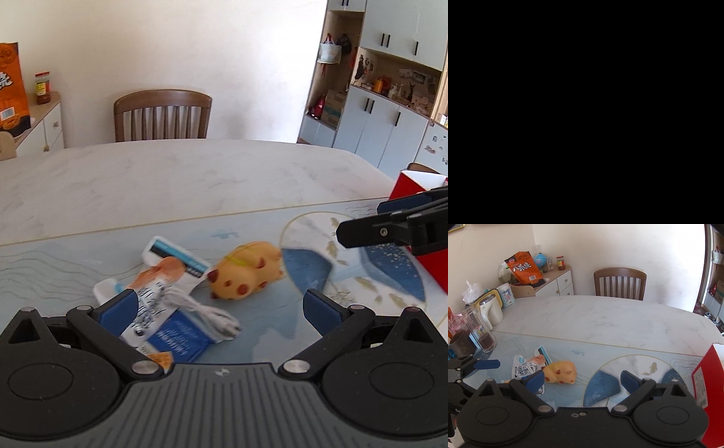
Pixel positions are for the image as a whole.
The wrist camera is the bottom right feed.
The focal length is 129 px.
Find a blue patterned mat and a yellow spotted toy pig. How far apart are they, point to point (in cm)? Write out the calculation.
Blue patterned mat: at (520, 341), depth ≈ 39.2 cm
Yellow spotted toy pig: at (561, 372), depth ≈ 24.3 cm
Offset across the image ≈ 17.5 cm
Depth offset = 39.2 − 24.3 = 14.9 cm
Total distance = √(offset across the image² + depth offset²) = √(17.5² + 14.9²) = 23.0 cm
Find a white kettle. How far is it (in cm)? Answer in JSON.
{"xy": [491, 312], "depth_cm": 44.8}
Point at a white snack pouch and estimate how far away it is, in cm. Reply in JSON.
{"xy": [524, 369], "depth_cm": 29.2}
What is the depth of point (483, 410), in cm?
4.2
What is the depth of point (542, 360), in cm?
30.9
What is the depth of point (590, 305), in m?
0.511
